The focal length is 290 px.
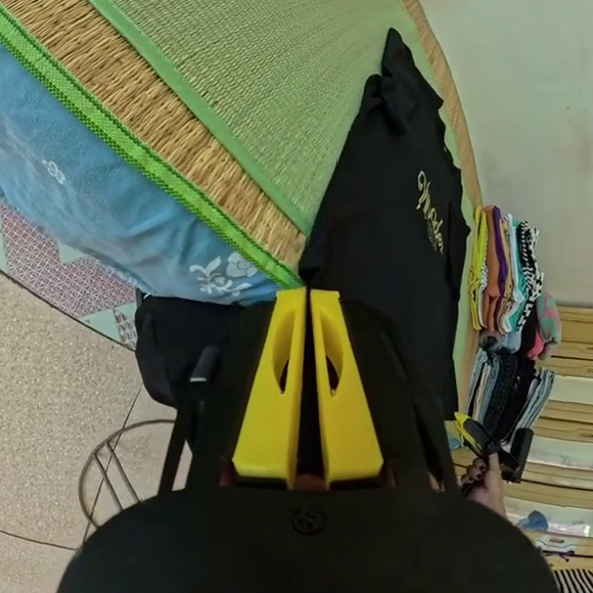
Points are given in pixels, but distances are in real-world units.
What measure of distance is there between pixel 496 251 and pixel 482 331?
0.526 m

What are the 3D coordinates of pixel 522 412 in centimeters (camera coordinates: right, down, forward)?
(111.5, 57.1, 107.1)

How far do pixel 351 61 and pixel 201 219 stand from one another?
0.365 metres

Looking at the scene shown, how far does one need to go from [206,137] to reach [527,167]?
1407mm

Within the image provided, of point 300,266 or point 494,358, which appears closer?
point 300,266

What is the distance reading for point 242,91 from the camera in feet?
0.711

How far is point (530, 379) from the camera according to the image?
1.136 m

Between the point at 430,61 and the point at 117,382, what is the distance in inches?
52.26

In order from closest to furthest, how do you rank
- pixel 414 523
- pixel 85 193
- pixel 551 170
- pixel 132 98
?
1. pixel 414 523
2. pixel 132 98
3. pixel 85 193
4. pixel 551 170

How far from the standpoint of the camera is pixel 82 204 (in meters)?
0.196

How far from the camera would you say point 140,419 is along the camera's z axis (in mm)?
755

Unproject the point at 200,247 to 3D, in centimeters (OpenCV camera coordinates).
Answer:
(-8.0, -4.1, 23.2)

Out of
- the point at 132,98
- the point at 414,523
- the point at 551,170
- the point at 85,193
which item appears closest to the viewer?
the point at 414,523

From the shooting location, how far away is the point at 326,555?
0.040 meters

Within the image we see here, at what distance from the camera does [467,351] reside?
111.7 centimetres

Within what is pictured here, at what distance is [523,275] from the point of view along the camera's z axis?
874 mm

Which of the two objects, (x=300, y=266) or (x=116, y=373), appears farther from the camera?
(x=116, y=373)

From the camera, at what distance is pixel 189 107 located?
0.601ft

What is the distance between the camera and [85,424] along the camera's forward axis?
0.629m

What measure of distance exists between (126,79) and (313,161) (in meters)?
0.202

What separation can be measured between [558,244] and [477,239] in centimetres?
72.7

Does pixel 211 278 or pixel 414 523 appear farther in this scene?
pixel 211 278

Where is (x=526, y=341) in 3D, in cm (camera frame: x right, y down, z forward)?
(123.6, 24.1, 123.0)
